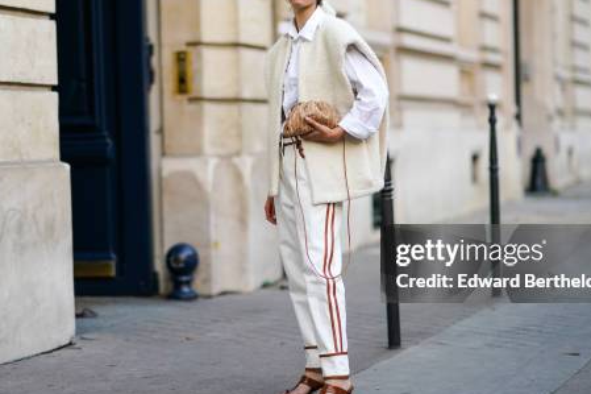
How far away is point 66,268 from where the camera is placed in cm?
791

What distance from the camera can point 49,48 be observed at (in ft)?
25.8

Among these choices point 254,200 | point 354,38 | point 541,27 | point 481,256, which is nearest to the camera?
point 354,38

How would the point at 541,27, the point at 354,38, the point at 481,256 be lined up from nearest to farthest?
the point at 354,38 → the point at 481,256 → the point at 541,27

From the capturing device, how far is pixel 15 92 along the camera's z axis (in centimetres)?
756

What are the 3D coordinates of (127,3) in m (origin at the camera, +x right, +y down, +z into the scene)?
(-1.22, -1.40, 9.86)

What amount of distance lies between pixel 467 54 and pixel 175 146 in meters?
7.80

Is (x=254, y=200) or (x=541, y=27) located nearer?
(x=254, y=200)

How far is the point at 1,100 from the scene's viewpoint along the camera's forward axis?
293 inches

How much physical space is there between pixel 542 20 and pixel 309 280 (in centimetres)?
1555

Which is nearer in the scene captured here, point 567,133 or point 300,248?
point 300,248

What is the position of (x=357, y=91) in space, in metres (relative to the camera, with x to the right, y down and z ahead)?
(0.27, -0.45, 5.88)

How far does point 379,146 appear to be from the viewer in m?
6.05

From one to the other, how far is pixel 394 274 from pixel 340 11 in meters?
5.60

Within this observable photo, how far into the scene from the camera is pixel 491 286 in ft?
30.3

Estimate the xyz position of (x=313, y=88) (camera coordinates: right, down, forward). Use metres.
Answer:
(0.08, -0.46, 5.86)

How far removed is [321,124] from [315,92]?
172 mm

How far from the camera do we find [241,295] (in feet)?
32.8

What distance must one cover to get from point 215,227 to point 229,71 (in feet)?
3.89

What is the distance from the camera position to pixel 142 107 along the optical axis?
9899mm

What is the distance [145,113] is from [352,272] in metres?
2.33

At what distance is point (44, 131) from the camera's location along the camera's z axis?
7821 millimetres

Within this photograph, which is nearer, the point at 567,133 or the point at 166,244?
the point at 166,244
